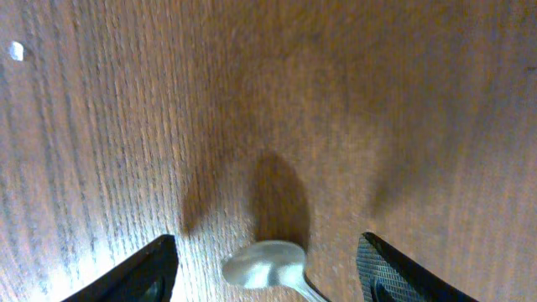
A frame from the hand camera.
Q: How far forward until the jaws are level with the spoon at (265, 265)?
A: 0.007 m more.
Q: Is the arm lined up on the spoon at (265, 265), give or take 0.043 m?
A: Yep
